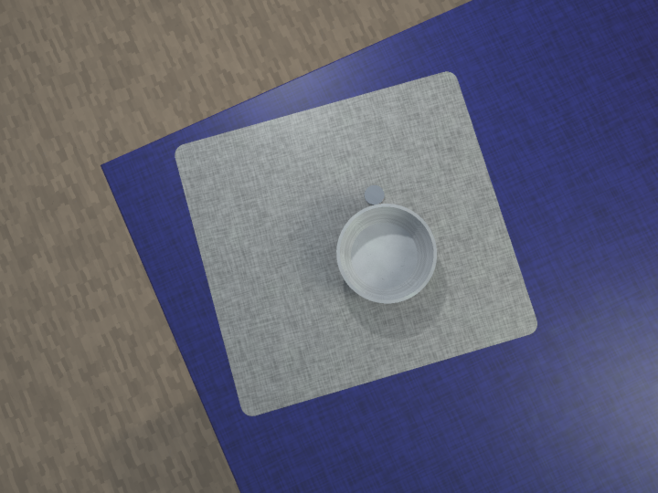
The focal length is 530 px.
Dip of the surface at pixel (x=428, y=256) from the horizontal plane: 65°
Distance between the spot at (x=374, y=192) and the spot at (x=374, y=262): 7.8 cm
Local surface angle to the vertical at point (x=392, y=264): 90°
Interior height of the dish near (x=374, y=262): 2.6 cm
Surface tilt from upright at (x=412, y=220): 26°
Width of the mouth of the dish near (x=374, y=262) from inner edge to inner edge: 9.8 cm
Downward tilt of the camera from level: 84°
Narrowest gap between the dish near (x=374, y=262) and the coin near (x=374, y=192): 1.6 cm
